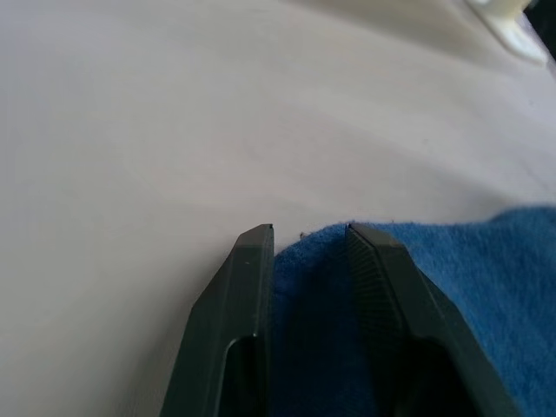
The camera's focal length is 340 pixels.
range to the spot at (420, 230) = 0.119 m
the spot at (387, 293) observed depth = 0.065 m
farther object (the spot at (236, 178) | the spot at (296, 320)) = the spot at (236, 178)
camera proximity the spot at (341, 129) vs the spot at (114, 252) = the spot at (114, 252)
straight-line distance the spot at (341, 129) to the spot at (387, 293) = 0.095 m
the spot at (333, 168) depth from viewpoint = 0.130 m
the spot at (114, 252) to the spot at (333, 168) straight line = 0.080 m
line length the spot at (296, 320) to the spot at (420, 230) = 0.059 m
